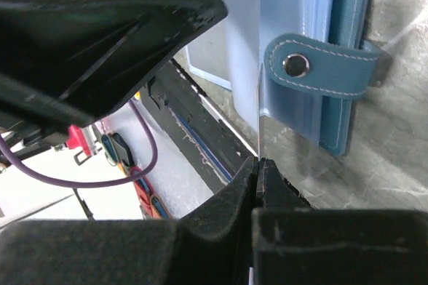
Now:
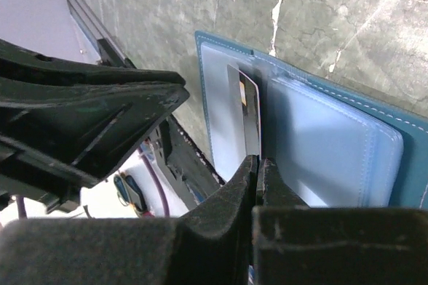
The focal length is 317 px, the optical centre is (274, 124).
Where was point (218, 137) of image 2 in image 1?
hidden
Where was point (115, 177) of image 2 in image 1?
[103, 135]
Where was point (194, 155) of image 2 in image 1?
[174, 72]
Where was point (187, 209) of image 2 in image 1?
[171, 140]
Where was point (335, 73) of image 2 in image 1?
out of view
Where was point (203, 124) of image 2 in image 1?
hidden
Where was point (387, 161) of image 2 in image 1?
out of view
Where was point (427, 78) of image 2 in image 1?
out of view
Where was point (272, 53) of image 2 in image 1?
out of view
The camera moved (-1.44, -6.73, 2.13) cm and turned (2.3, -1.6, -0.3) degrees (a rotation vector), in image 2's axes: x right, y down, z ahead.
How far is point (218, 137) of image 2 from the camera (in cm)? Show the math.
Same point in image 1: hidden, so can't triangulate
Estimated depth ≈ 22.3 cm
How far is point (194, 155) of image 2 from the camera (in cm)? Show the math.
Same point in image 1: (174, 72)
Lens distortion: small
Corrected for the turn = (174, 72) rotated by (-2.3, 1.6, 0.3) degrees = (184, 85)
Disparity in y = 85 − 155 = -70 px
Pixels from centre = 85 − 124 = -39 px
Depth = (focal length × move down − pixels from centre × move ahead) / disparity = (317 × (-6.73) − (-39) × 2.13) / (-70) = (-2133.41 − (-83.07)) / (-70) = -2050.34 / (-70) = 29.3 cm
